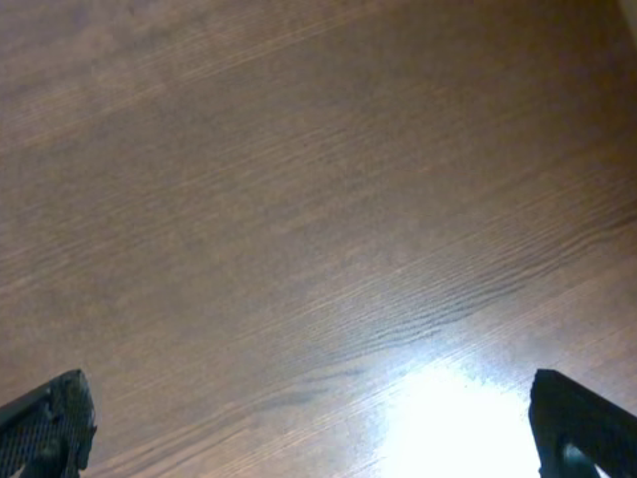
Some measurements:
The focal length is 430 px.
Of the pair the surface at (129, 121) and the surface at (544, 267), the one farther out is the surface at (544, 267).
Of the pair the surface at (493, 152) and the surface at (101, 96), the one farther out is the surface at (493, 152).
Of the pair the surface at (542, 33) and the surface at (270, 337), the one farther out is the surface at (542, 33).
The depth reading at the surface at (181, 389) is 13.0 in.
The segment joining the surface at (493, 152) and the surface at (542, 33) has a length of 4.9 in.
